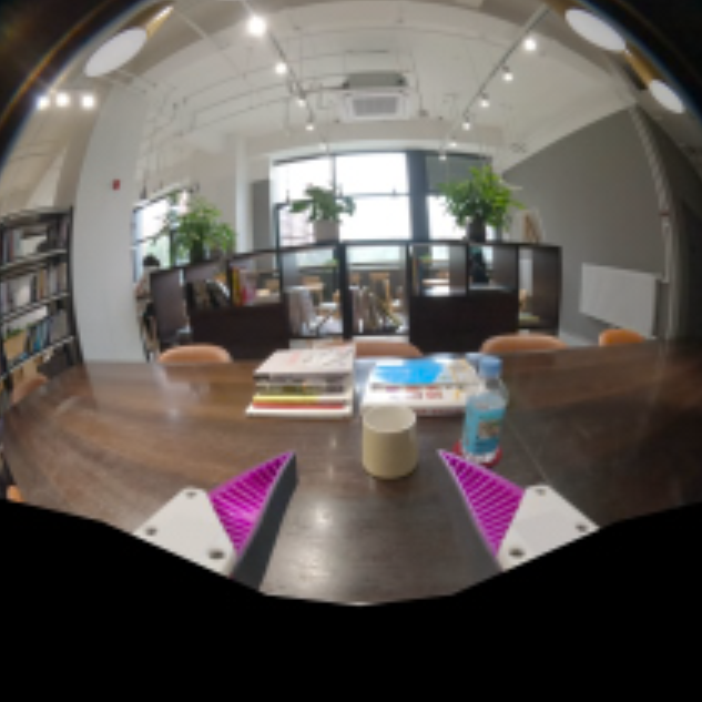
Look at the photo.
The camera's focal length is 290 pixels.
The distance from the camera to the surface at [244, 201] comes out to 5.52m.
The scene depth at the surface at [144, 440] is 0.51m.
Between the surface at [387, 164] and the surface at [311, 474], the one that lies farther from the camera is the surface at [387, 164].
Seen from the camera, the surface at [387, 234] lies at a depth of 5.89m.
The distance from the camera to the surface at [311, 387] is 0.65m.
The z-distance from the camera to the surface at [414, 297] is 1.66m.
